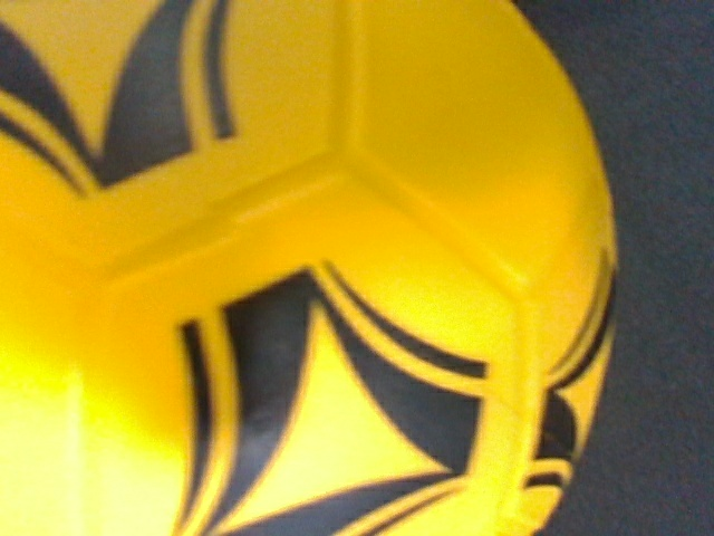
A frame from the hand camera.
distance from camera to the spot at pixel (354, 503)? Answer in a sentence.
The camera sees the spot at pixel (354, 503) at a depth of 8.8 centimeters.
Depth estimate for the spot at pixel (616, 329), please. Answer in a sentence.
The camera is separated from the spot at pixel (616, 329) by 21.9 centimeters.
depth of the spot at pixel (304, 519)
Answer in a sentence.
The spot at pixel (304, 519) appears at a camera distance of 8.7 centimeters.
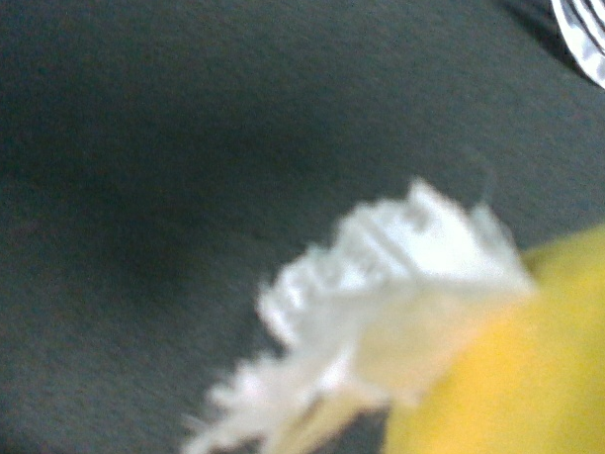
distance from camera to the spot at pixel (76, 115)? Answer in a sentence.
The camera sees the spot at pixel (76, 115) at a depth of 21.3 centimeters.
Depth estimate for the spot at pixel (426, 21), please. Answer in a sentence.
The camera is separated from the spot at pixel (426, 21) by 21.1 centimeters.
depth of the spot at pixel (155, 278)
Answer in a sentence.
The spot at pixel (155, 278) appears at a camera distance of 21.3 centimeters.
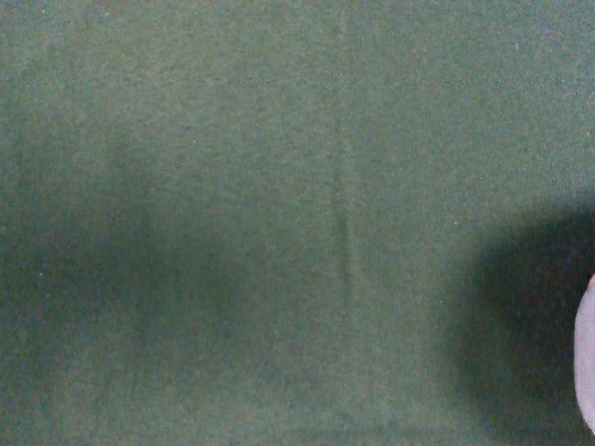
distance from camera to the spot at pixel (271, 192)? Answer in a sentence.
The camera sees the spot at pixel (271, 192) at a depth of 22.9 centimeters.
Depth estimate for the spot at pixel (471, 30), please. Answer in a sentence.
The camera is separated from the spot at pixel (471, 30) by 22.9 centimeters.
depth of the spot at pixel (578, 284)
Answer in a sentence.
The spot at pixel (578, 284) appears at a camera distance of 22.7 centimeters.
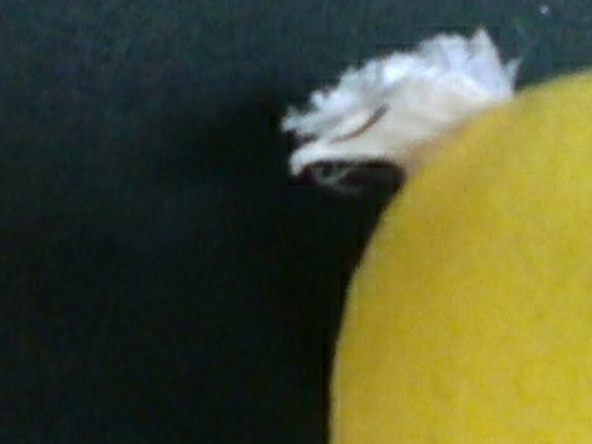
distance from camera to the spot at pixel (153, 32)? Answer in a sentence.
The camera sees the spot at pixel (153, 32) at a depth of 15.9 centimeters.
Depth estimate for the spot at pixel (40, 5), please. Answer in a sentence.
The camera is separated from the spot at pixel (40, 5) by 15.8 centimeters.
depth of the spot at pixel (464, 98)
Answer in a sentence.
The spot at pixel (464, 98) appears at a camera distance of 12.6 centimeters.
